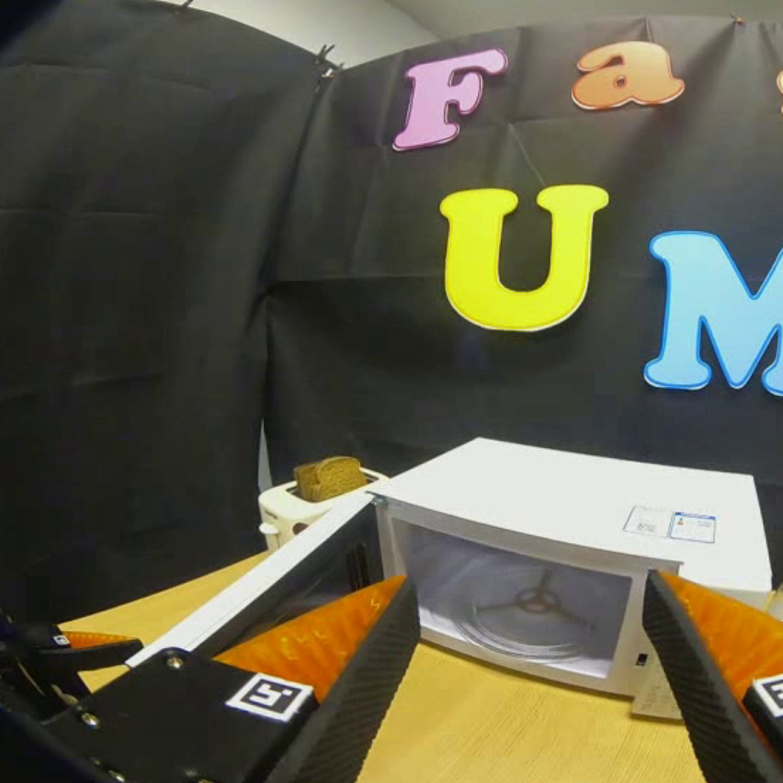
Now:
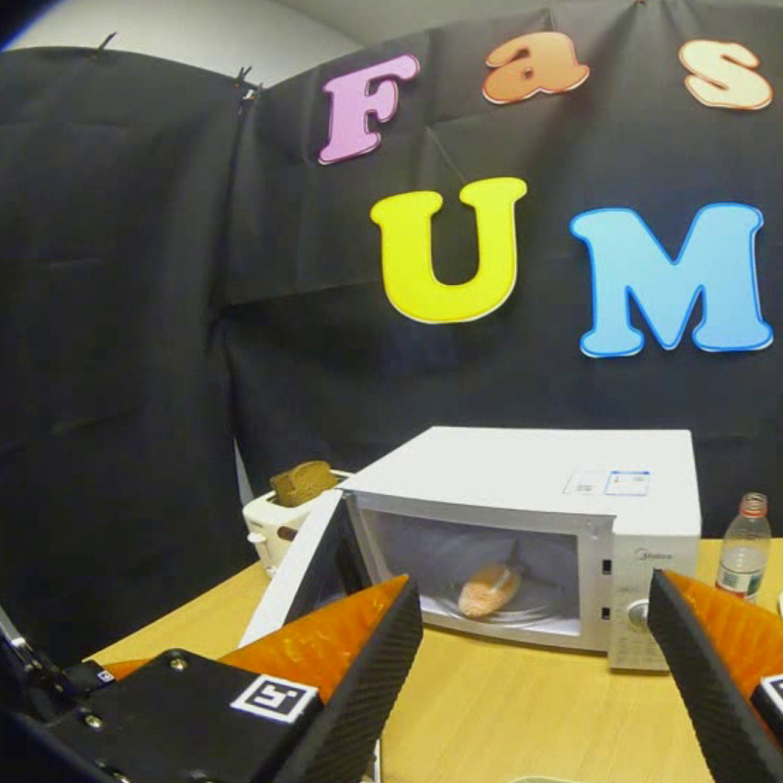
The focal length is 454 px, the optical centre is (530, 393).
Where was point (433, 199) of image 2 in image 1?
[508, 199]
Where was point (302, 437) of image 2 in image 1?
[335, 429]
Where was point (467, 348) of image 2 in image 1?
[523, 359]
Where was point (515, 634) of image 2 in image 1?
[535, 669]
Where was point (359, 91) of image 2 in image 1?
[442, 80]
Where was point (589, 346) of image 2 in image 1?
[653, 374]
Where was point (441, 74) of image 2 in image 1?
[528, 73]
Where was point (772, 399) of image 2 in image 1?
out of view
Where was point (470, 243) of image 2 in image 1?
[542, 249]
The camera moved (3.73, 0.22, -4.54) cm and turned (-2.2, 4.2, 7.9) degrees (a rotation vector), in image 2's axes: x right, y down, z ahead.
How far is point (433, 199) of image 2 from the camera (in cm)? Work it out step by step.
In image 1: (508, 199)
Lens distortion: too large to triangulate
Depth ≈ 81.0 cm
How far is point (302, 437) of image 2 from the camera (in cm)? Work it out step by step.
In image 1: (335, 429)
Lens distortion: too large to triangulate
Depth ≈ 93.6 cm
